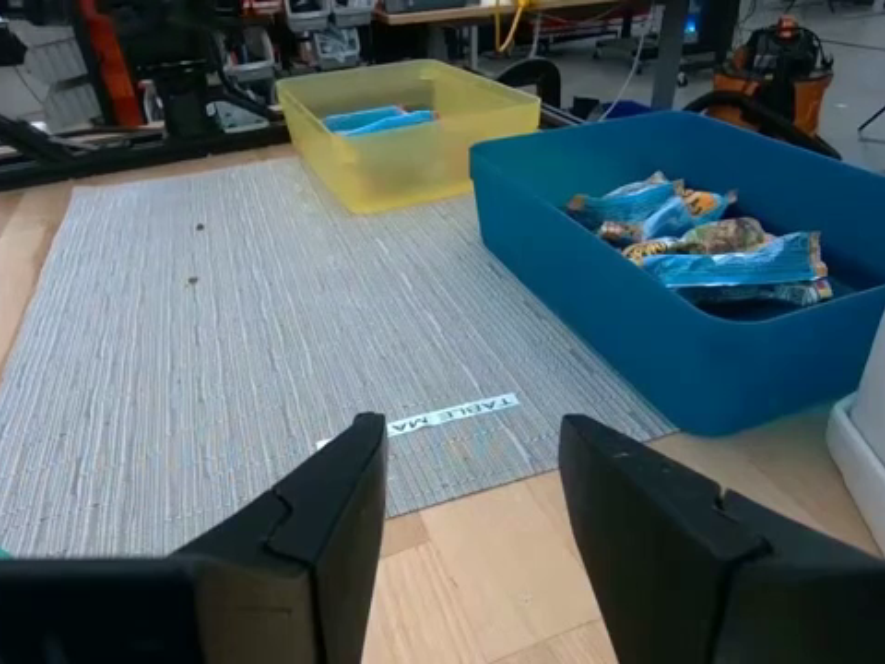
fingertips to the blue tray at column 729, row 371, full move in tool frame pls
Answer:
Right: 11.4 centimetres, then down: 4.2 centimetres, then forward: 12.4 centimetres.
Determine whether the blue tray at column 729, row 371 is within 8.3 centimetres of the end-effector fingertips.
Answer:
No.
